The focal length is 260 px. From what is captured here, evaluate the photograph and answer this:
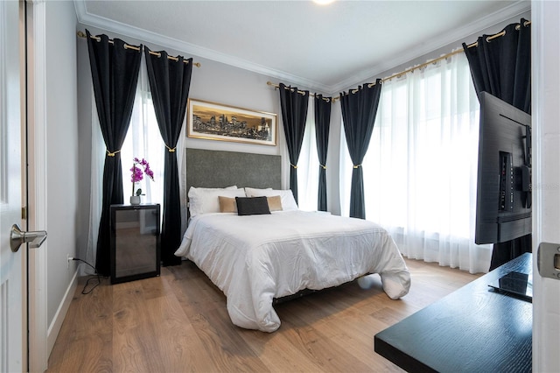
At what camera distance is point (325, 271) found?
6.88ft

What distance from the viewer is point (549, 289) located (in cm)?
40

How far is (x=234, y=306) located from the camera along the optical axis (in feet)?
5.88

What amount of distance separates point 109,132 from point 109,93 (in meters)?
0.44

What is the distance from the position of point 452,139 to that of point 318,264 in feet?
7.84

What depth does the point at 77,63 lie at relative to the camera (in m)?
2.83

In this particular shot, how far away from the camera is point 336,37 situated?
10.5ft

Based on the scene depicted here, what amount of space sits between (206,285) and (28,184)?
5.54 ft

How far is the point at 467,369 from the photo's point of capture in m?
0.56

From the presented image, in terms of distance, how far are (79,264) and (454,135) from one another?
450 cm

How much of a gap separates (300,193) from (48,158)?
346 centimetres

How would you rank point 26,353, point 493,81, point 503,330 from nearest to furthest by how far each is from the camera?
point 503,330
point 26,353
point 493,81

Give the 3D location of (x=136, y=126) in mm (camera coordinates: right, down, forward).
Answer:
(-1718, -715, 3072)

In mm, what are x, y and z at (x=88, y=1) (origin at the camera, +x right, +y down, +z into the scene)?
(-1939, -1877, 2611)

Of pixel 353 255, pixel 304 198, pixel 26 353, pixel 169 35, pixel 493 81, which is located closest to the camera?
pixel 26 353

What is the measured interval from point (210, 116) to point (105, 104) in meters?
1.23

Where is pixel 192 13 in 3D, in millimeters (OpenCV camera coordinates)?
(-950, -1867, 2781)

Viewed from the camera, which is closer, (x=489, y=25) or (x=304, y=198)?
(x=489, y=25)

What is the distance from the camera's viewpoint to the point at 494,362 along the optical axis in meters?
0.58

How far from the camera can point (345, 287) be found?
256 centimetres

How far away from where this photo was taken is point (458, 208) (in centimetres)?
309

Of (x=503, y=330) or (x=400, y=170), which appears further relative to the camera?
(x=400, y=170)

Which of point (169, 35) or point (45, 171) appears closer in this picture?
point (45, 171)
